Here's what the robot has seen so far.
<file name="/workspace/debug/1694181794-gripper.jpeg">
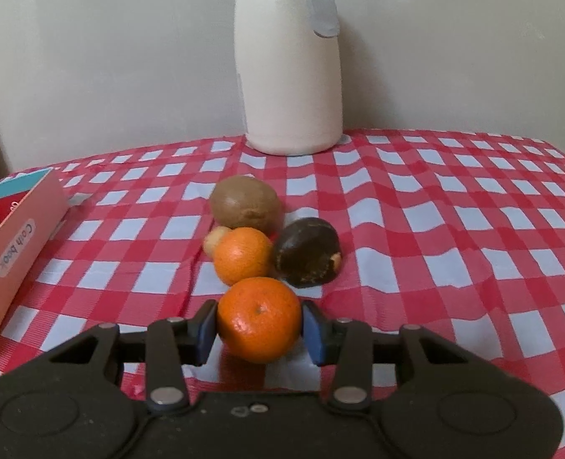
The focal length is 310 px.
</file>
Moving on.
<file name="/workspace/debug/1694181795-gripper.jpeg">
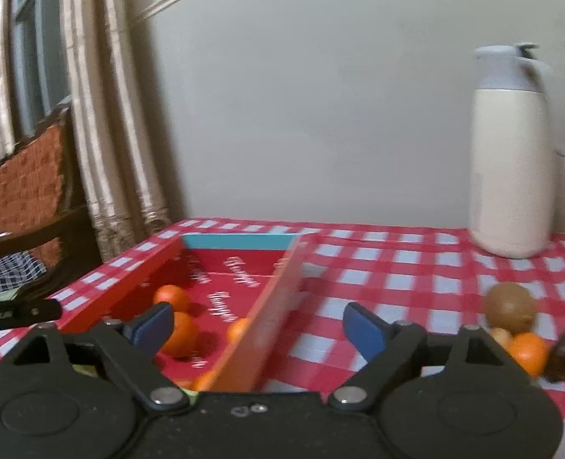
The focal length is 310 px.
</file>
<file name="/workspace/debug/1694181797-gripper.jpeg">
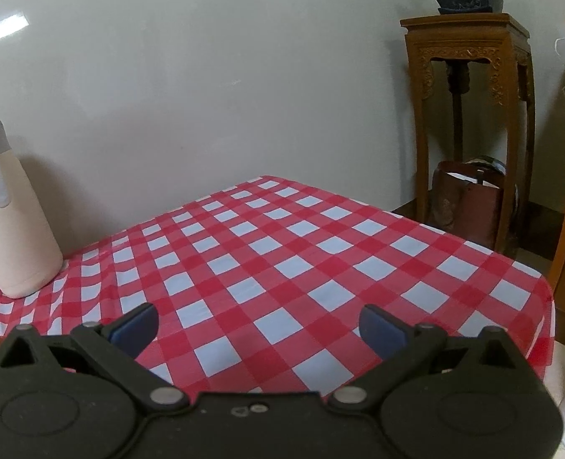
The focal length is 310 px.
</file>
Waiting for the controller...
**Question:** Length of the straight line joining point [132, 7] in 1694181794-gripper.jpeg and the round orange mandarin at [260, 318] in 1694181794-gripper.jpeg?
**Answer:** 0.503 m

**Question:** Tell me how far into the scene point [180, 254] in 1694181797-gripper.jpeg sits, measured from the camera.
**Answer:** 0.378 m

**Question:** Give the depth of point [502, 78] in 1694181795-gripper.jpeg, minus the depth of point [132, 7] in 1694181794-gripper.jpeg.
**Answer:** -0.095 m

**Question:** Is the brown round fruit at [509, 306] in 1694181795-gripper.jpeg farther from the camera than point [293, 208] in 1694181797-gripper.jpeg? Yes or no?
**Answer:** no

